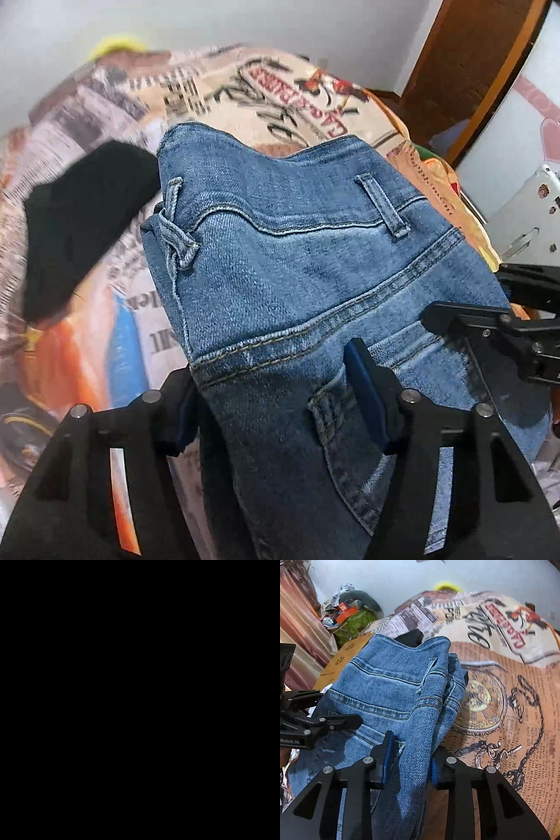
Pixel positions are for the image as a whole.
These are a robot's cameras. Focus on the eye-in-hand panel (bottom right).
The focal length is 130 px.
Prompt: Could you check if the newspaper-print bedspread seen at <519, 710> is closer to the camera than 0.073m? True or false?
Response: False.

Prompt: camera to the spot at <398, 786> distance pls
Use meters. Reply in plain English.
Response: The spot at <398, 786> sits 0.083m from the camera.

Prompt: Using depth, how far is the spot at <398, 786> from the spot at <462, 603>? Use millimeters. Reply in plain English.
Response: The distance from the spot at <398, 786> to the spot at <462, 603> is 638mm.

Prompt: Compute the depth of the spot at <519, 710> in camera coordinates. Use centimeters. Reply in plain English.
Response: The spot at <519, 710> has a depth from the camera of 18.3cm.

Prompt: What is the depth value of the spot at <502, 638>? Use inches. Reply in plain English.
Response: The z-distance from the camera to the spot at <502, 638> is 10.9in.

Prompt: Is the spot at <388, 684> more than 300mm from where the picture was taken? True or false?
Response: False.

